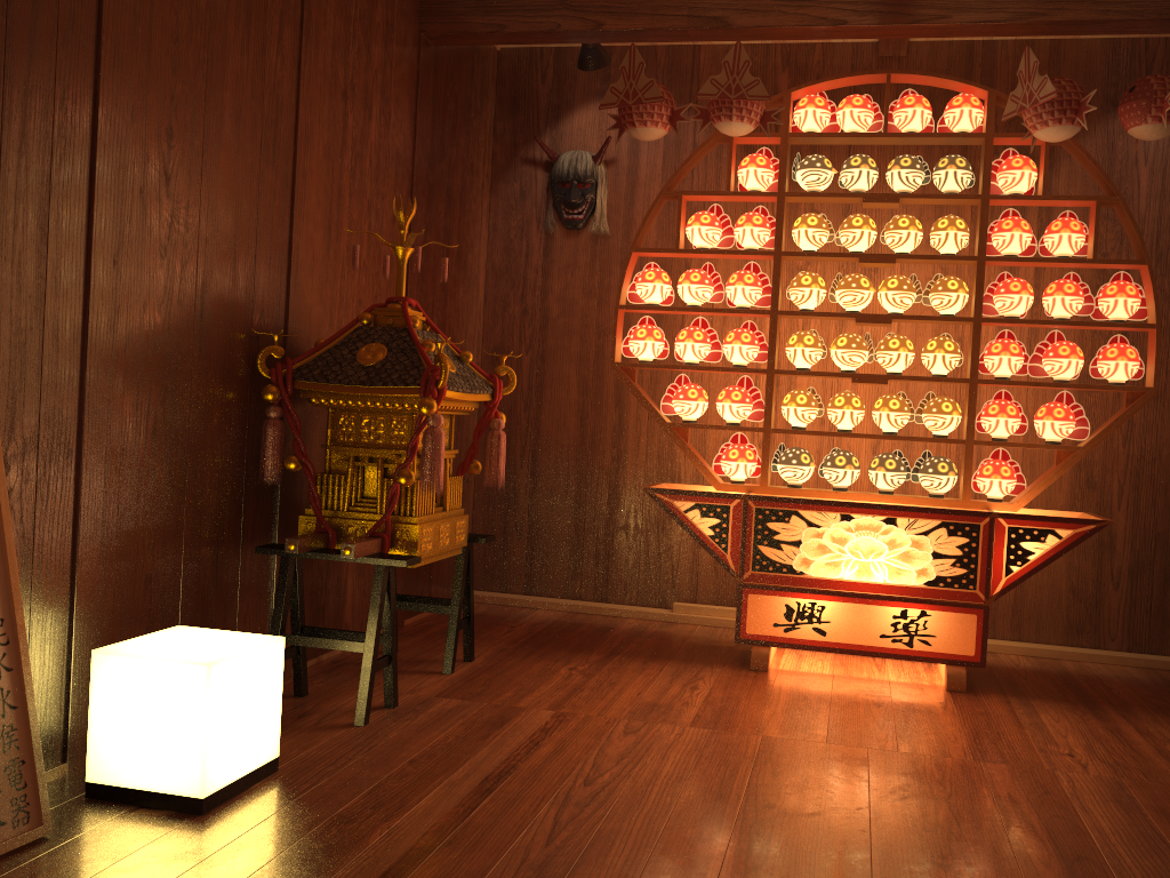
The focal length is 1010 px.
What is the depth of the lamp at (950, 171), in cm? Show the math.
Edge pixels: (931, 173), (974, 174)
Real span: about 15.5 cm
Apparent span = sqrt((974 - 931)^2 + (174 - 173)^2) = 43 px
Depth = focal length * real span / apparent span = 1010 * 15.5 / 43 = 364.1 cm
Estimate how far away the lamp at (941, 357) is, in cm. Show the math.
Edge pixels: (925, 367), (957, 343)
Real span: about 14.8 cm
Apparent span = sqrt((957 - 925)^2 + (367 - 343)^2) = 40 px
Depth = focal length * real span / apparent span = 1010 * 14.8 / 40 = 373.7 cm
